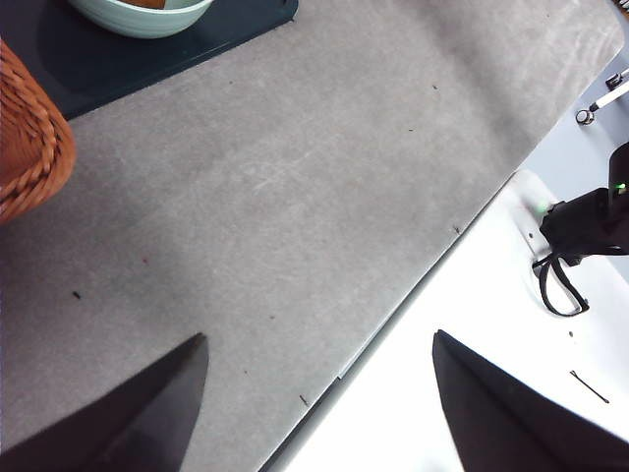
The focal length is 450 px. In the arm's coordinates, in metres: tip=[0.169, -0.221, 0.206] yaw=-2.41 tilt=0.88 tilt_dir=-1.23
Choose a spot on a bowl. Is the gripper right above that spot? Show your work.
Bowl: at (143, 15)
Spot straight below the gripper: (199, 399)
Gap right in the picture ≈ -0.071 m
Gap up in the picture ≈ 0.218 m
Picture right, in the arm's axes = (cos(yaw), sin(yaw)) = (cos(-2.41), sin(-2.41)) = (-0.744, -0.668)
Picture up, in the arm's axes = (-sin(yaw), cos(yaw)) = (0.668, -0.744)
Move = gap right × picture right + gap up × picture up = -0.071 × (-0.744, -0.668) + 0.218 × (0.668, -0.744) = (0.198, -0.115) m
Target = tip + move = (0.169, -0.221) + (0.198, -0.115) = (0.367, -0.336) m
Length of the move = √(0.198² + (-0.115)²) = 0.229 m
Lined up (within 0.02 m)? 0.229 ≥ 0.02, so no
